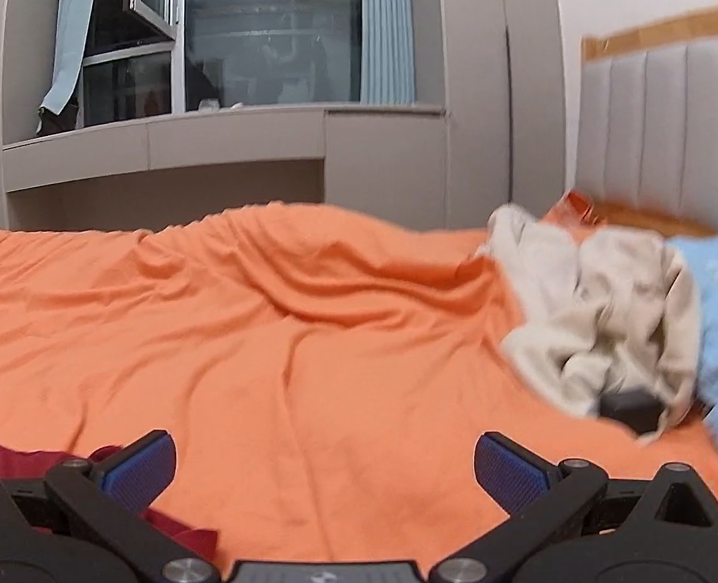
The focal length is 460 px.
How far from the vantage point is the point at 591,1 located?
1.42m

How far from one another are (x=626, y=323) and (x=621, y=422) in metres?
0.12

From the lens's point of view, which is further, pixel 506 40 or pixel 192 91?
pixel 192 91

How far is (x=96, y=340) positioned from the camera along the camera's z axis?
61.9 cm

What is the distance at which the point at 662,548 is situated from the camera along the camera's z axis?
5.1 cm

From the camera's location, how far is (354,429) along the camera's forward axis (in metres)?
0.39

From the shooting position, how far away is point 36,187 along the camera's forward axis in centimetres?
164.9

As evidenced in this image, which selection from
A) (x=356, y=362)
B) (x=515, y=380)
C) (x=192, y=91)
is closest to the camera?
(x=515, y=380)

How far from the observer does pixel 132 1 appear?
60.03 inches

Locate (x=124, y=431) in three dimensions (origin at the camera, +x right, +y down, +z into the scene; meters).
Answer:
(-0.236, 0.140, 0.413)

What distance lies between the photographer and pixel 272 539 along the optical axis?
0.959ft

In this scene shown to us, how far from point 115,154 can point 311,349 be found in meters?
1.49

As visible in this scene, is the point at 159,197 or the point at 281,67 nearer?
the point at 159,197

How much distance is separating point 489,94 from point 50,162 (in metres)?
1.80

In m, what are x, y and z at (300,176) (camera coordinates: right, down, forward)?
(-0.232, -0.465, 1.826)

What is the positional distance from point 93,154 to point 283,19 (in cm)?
140.0

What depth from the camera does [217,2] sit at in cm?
221.1

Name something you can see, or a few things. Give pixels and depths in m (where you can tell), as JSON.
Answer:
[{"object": "grey padded headboard", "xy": [700, 138], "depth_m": 0.787}, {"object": "orange cover", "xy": [258, 327], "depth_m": 0.705}, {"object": "red garment", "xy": [5, 466], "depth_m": 0.314}, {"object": "window ledge", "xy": [195, 138]}]
